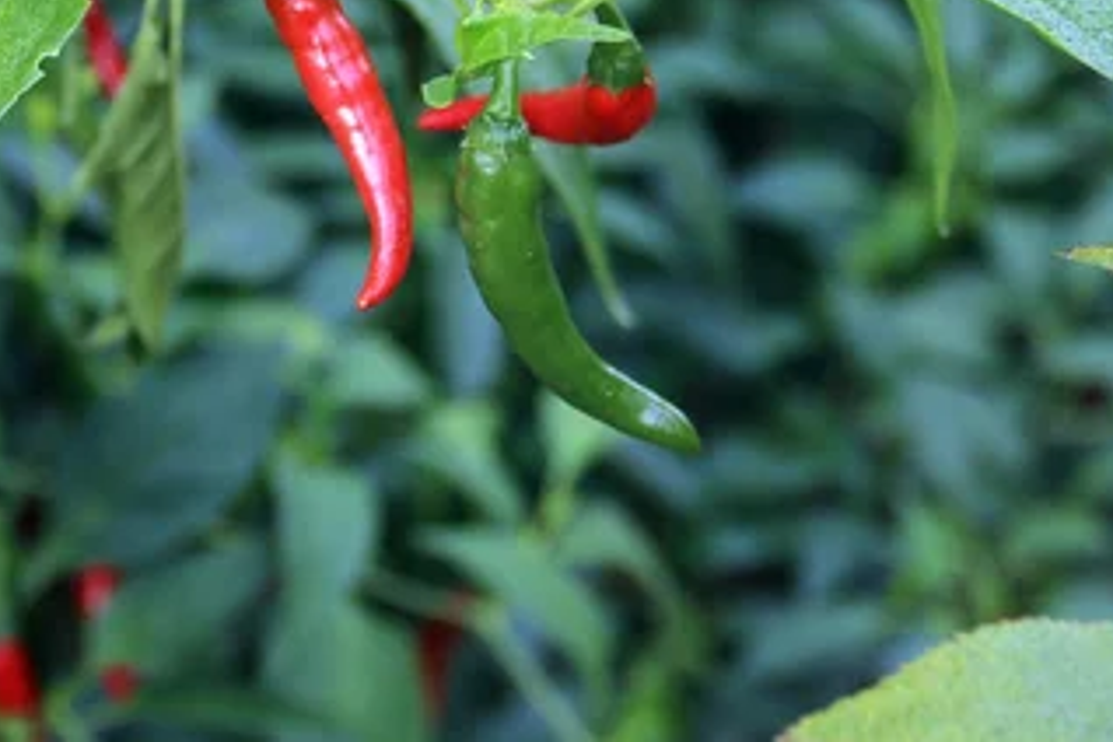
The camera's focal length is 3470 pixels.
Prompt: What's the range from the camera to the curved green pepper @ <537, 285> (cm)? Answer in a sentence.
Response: In this image, the depth of the curved green pepper @ <537, 285> is roughly 53.1 cm.

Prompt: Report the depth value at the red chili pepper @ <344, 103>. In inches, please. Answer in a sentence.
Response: The estimated depth of the red chili pepper @ <344, 103> from the camera is 21.6 in.

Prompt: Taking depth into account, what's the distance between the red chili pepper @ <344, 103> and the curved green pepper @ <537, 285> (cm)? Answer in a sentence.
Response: The distance separating the red chili pepper @ <344, 103> and the curved green pepper @ <537, 285> is roughly 4.4 cm.

